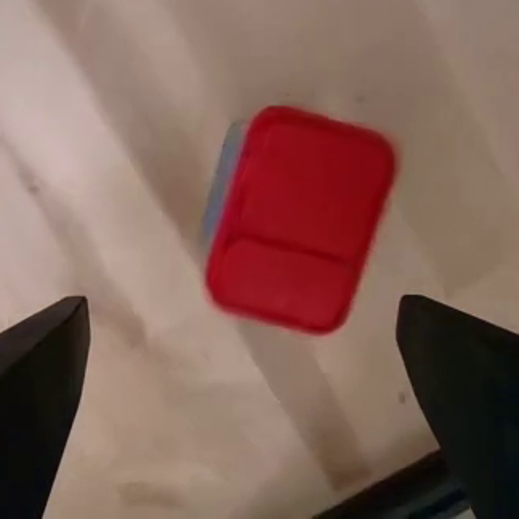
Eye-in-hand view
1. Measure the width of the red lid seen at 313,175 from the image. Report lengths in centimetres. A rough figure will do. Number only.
4
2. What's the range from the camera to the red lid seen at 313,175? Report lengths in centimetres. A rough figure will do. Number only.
15
